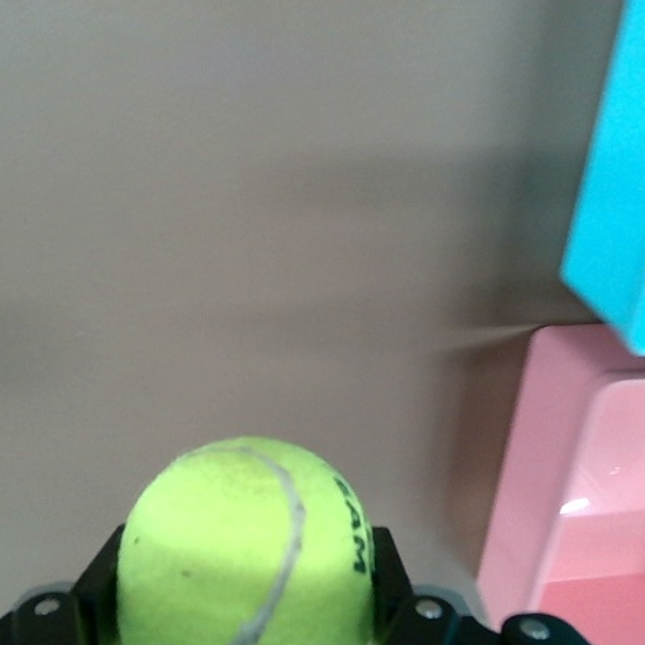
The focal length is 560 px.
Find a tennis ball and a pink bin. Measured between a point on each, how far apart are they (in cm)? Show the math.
Tennis ball: pixel (248, 560), depth ≈ 11.8 cm
Pink bin: pixel (619, 535), depth ≈ 56.5 cm
Difference in the image plane ≈ 37.1 cm
Depth difference = 56.5 − 11.8 = 44.7 cm
Total distance = √(difference in the image plane² + depth difference²) = √(37.1² + 44.7²) = 58.1 cm
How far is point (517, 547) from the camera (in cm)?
49.0
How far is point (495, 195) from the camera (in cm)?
38.2
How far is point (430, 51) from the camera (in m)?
0.335
